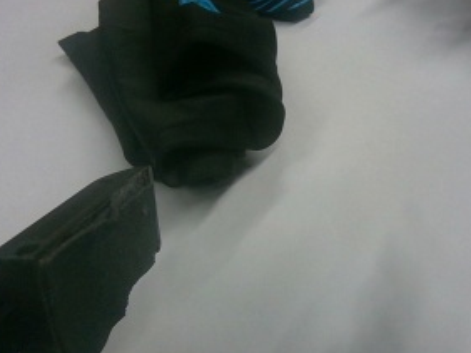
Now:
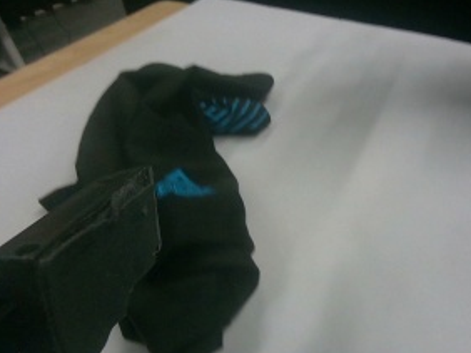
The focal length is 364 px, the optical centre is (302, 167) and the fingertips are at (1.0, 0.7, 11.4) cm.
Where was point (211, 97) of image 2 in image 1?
out of view
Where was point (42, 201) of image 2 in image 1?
[61, 42]
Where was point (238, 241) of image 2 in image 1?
[265, 73]
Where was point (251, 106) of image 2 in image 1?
out of view
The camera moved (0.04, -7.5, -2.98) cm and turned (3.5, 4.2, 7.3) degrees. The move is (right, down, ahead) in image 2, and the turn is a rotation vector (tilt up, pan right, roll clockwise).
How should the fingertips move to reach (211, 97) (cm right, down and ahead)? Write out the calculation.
In image 1: out of view, so can't triangulate
Depth by eye ~ 33.6 cm
Right of the camera = (x - centre x) * depth / focal length = (211 - 302) * 33.6 / 364 = -8.4 cm
Down from the camera = (y - centre y) * depth / focal length = (97 - 167) * 33.6 / 364 = -6.5 cm
Offset = (right, down, depth) - fingertips = (-8.4, -6.5, 33.6) - (1.0, 0.7, 11.4) = (-9.4, -7.2, 22.2) cm
Between the fingers? no
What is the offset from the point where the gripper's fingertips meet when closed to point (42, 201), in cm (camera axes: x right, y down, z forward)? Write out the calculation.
In image 1: (61, 42)
Lens distortion: small
With the camera's turn undone = (61, 42) rotated by (-3.5, -4.2, -7.3) degrees = (12, 94)
Shift in y = 94 - 201 = -107 px
Pixels from centre = 94 - 167 = -73 px
Depth = (focal length * move down - pixels from centre * move ahead) / shift = (364 * (-7.5) - (-73) * (-2.98)) / (-107) = (-2730 - 217.54) / (-107) = -2947.54 / (-107) = 27.5 cm
Right of the camera ~ -19.8 cm
Down from the camera ~ 2.6 cm
Offset = (right, down, depth) - fingertips = (-19.8, 2.6, 27.5) - (1.0, 0.7, 11.4) = (-20.8, 1.9, 16.1) cm
Between the fingers? no
